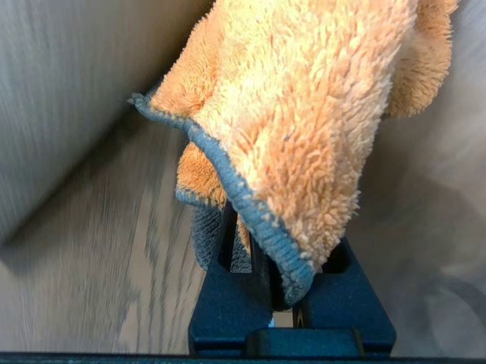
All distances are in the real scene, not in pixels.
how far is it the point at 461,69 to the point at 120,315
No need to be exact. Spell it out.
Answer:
Eleven inches.
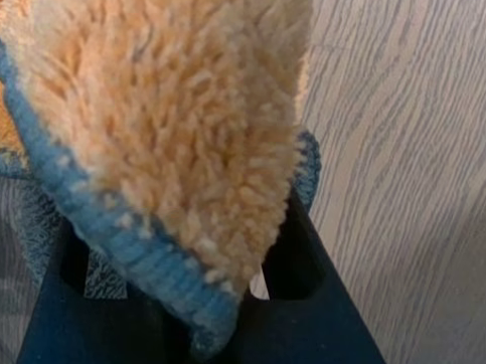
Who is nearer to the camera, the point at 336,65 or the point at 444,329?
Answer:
The point at 336,65.
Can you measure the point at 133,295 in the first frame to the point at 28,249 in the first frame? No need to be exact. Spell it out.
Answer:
Five inches.
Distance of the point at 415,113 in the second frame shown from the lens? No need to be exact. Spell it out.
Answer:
Eighteen inches.
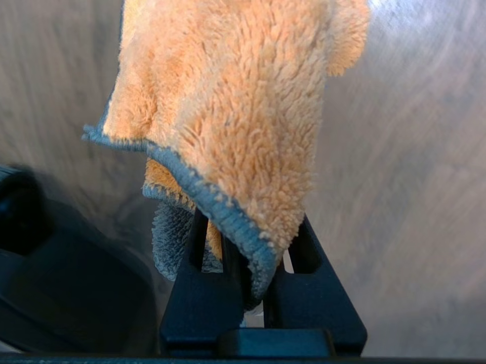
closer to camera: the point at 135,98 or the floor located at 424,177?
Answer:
The point at 135,98.
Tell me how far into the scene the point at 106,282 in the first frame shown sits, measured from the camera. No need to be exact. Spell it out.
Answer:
Ten inches.
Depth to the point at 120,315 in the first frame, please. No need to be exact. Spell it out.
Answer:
Ten inches.
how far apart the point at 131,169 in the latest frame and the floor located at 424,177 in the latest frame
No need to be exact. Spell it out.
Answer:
Fifteen inches.
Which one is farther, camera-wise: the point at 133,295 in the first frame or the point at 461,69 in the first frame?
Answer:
The point at 133,295 in the first frame.
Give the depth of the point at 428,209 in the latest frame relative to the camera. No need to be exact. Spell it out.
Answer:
Seventeen inches.
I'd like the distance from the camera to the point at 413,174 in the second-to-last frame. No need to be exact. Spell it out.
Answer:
Nineteen inches.
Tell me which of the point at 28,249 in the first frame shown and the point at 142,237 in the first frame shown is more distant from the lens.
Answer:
The point at 28,249 in the first frame shown.
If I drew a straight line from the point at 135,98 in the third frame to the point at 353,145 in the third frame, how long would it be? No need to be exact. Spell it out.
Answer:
Thirteen inches.
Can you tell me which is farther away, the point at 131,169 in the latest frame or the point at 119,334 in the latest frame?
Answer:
The point at 131,169 in the latest frame.
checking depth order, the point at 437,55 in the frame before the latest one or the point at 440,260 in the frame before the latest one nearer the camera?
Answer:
The point at 437,55 in the frame before the latest one.
